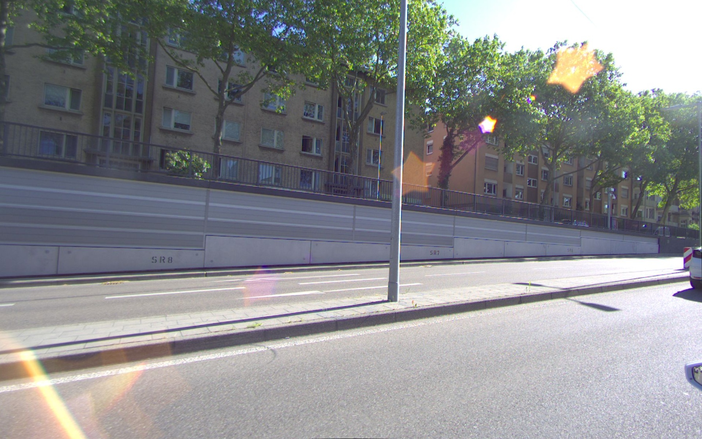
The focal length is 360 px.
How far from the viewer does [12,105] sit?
20.5m

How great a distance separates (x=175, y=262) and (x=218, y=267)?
137 centimetres

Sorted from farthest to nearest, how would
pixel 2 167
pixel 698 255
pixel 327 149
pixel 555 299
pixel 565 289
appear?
1. pixel 327 149
2. pixel 2 167
3. pixel 698 255
4. pixel 565 289
5. pixel 555 299

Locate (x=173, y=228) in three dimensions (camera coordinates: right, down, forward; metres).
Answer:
(-6.06, 0.19, 12.12)

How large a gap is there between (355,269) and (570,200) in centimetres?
4558

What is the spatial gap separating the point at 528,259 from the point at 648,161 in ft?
99.5

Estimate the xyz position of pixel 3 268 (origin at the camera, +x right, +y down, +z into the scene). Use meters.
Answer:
(-9.67, 1.23, 9.93)

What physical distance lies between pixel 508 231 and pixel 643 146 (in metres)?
20.0

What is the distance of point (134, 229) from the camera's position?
37.8 feet

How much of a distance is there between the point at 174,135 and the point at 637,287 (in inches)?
1018

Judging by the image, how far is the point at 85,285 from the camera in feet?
30.9

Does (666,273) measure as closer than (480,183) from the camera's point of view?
Yes

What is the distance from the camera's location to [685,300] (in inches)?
293

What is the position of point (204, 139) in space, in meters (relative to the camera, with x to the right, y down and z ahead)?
(-10.57, -5.61, 25.60)

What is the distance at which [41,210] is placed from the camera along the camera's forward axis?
1037 cm

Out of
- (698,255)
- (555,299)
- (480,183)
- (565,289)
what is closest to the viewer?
(555,299)

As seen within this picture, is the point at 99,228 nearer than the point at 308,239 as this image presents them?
Yes

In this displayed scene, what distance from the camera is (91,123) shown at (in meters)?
22.1

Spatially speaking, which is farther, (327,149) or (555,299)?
(327,149)

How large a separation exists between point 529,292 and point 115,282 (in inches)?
414

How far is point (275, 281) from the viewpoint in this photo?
1024 centimetres

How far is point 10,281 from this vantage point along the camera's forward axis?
9509 mm

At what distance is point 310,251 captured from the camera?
47.9ft
